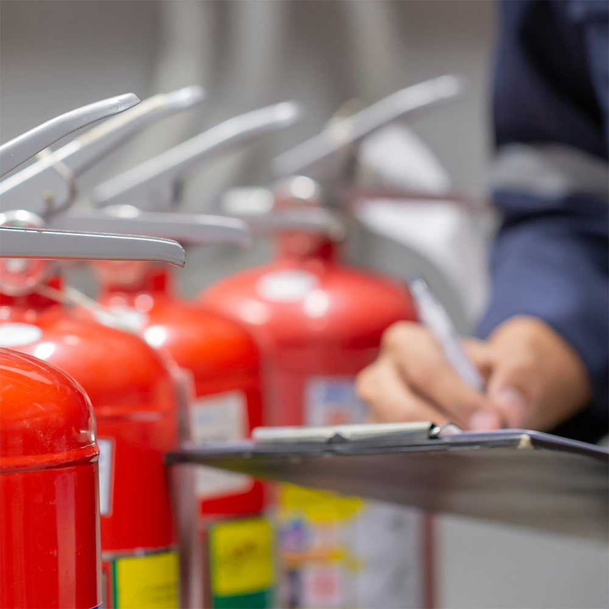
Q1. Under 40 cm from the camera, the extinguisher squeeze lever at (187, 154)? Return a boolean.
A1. False

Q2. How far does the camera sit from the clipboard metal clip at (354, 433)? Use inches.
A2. Around 23.9 in

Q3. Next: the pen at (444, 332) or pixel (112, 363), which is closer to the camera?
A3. Pixel (112, 363)

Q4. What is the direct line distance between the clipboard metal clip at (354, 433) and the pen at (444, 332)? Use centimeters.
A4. Around 17.5 cm

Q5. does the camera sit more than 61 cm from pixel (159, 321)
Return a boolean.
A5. True

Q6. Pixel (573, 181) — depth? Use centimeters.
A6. Around 106.2 cm

